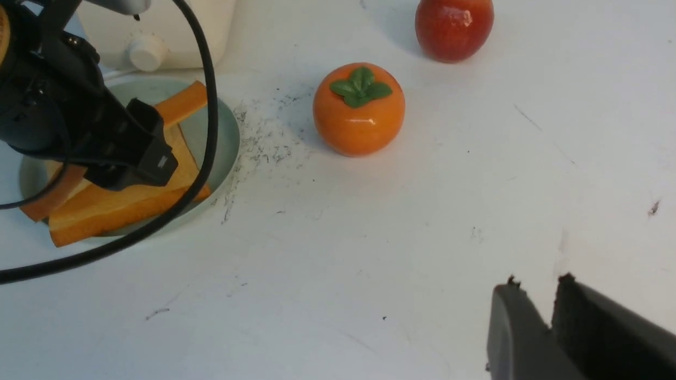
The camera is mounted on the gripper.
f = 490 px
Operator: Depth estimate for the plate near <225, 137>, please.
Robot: ~47.4cm
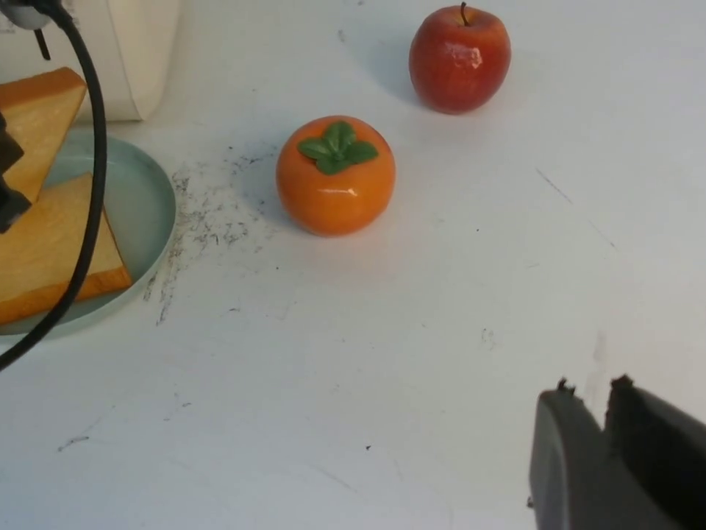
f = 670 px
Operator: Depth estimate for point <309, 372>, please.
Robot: ~41.3cm
